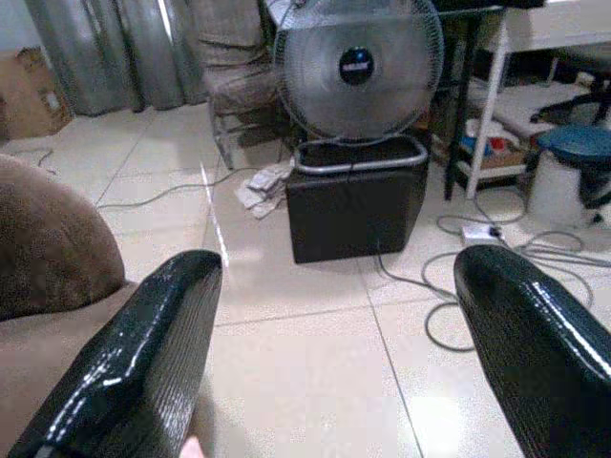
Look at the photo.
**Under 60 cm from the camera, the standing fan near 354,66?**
no

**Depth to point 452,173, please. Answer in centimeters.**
144 cm

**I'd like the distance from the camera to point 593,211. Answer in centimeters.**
122 cm

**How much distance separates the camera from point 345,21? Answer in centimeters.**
96 cm

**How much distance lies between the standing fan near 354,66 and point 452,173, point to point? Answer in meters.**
0.66 m

